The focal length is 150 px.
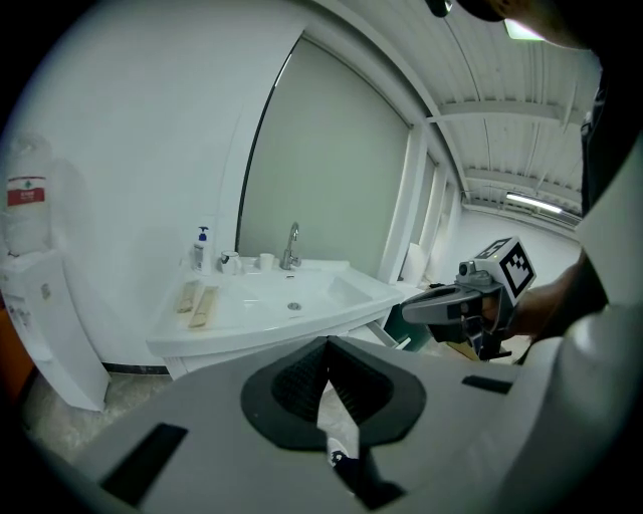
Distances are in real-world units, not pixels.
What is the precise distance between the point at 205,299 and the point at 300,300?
0.472m

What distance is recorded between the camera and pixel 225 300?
17.21 inches

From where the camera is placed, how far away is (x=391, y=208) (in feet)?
5.234

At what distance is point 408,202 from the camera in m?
1.542

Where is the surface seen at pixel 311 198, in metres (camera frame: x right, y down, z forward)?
(-0.087, -0.426, 1.012)

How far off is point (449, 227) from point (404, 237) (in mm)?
2047

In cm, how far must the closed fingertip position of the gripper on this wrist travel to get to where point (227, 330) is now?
31.8

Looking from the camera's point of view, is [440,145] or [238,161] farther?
[440,145]

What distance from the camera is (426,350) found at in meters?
1.353

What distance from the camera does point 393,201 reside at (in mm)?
1586

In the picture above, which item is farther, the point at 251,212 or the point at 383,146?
the point at 383,146

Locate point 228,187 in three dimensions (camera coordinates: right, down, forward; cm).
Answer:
(-43.4, -32.7, 58.3)

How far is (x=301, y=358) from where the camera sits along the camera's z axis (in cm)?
7.2

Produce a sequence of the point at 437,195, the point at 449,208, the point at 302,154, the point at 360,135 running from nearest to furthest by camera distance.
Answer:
1. the point at 302,154
2. the point at 360,135
3. the point at 437,195
4. the point at 449,208

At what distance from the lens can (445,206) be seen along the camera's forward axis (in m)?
2.591

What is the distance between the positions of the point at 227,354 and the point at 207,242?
43.3 cm

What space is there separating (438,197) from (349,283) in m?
2.447

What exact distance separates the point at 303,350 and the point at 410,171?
2.056 metres

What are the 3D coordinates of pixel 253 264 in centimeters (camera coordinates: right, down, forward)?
(-35.8, 2.7, 72.6)

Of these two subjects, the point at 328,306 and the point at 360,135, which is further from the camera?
the point at 360,135

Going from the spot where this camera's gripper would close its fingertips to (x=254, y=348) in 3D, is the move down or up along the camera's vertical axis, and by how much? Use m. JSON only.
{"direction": "down", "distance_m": 0.184}

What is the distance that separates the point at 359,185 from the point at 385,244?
80.3 cm

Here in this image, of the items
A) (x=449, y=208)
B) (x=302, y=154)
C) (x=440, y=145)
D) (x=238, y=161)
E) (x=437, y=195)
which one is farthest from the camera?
(x=449, y=208)

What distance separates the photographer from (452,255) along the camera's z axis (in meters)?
3.365

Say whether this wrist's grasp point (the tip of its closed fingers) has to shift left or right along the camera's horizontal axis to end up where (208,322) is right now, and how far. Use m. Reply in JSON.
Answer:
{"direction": "left", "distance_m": 0.303}

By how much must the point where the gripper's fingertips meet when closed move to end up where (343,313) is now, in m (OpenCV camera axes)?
(0.054, 0.127, 0.373)

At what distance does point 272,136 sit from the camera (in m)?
0.734
